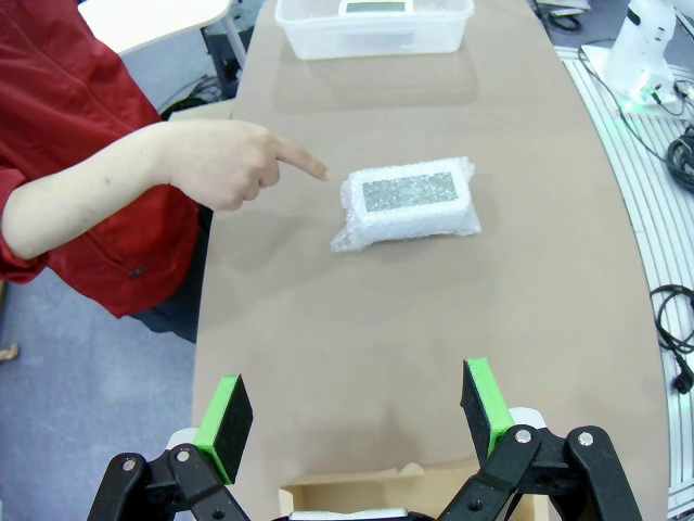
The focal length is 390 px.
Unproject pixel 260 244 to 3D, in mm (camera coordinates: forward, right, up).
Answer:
(509, -118, 29)

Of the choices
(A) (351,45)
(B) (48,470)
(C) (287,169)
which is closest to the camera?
(C) (287,169)

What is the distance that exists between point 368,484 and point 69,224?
1.387 feet

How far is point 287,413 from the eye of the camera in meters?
0.425

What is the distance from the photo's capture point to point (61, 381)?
57.02 inches

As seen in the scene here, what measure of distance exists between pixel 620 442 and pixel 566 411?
0.091 metres

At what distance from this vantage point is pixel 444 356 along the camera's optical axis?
431mm

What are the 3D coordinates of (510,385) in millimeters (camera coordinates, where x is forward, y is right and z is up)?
(409, 181, -135)

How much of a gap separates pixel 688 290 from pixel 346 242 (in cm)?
62.7

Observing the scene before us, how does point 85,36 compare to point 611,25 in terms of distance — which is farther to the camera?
point 611,25

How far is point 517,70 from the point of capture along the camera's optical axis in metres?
0.587

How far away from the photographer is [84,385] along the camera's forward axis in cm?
143.4

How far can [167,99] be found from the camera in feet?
6.510

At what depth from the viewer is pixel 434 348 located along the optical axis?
43.5 centimetres

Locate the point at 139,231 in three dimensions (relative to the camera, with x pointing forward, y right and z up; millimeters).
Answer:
(549, -328, 55)

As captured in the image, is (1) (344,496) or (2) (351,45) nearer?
(1) (344,496)

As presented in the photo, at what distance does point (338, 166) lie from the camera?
542 millimetres

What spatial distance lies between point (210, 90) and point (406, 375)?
2049mm

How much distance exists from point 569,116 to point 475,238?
295 mm

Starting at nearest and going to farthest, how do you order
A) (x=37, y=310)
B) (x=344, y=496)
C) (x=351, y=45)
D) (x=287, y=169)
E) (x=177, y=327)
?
(x=344, y=496), (x=287, y=169), (x=351, y=45), (x=177, y=327), (x=37, y=310)

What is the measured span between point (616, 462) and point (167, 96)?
97.64 inches

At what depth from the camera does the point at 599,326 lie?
1.375ft

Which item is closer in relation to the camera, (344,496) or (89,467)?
(344,496)
